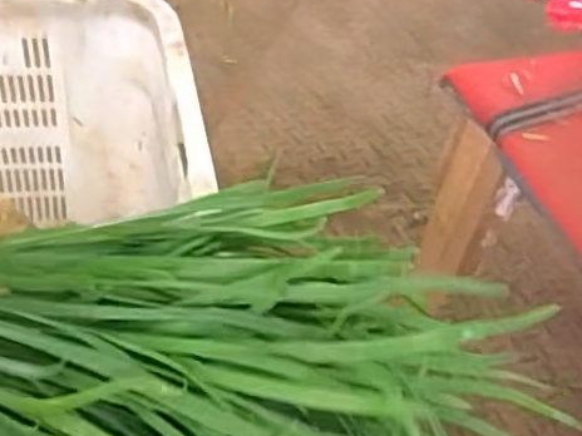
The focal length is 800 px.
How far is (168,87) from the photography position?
32.10 inches

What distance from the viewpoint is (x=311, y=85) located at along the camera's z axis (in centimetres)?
143.9

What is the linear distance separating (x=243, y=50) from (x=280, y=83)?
10.5 cm

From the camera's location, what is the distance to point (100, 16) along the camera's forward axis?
0.878 meters

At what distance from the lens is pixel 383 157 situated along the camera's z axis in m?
1.323

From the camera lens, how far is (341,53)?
1525mm

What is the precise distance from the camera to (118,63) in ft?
3.042

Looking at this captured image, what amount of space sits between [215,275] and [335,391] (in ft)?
0.321

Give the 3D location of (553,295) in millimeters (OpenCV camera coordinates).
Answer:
(377, 114, 1187)

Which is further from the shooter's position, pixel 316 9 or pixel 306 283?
pixel 316 9

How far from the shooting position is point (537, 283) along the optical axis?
120.4cm

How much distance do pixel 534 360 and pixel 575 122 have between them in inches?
16.42

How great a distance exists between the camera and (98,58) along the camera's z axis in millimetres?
921

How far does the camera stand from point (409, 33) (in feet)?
5.256

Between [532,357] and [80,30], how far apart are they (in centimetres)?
71.7

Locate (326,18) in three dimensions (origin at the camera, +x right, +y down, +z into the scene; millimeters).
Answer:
(65, -388, 1591)

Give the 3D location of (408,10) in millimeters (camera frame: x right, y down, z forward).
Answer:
(231, -417, 1666)

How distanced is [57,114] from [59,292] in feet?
2.010

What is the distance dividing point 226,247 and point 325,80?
1053 mm
